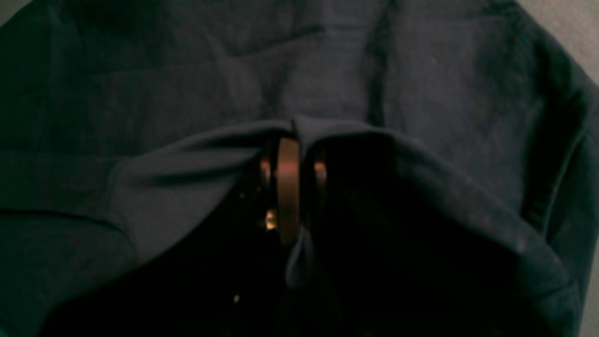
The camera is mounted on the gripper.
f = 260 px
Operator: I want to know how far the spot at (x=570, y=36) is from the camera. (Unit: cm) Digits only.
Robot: 12.6
